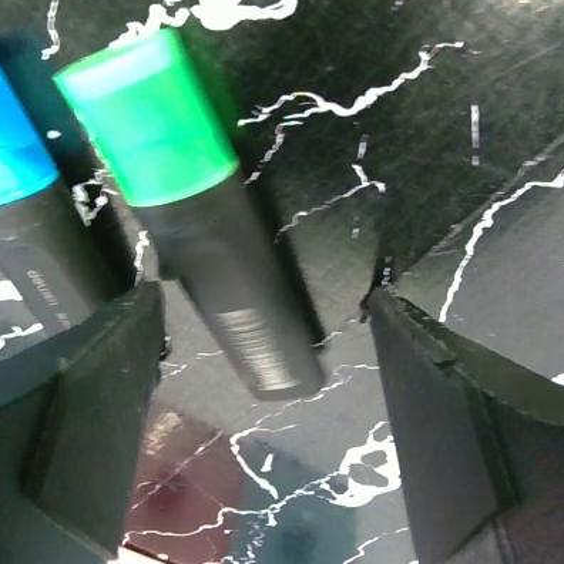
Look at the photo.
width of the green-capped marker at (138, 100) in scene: 2.4 centimetres.
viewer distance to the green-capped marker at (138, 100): 10.6 centimetres.
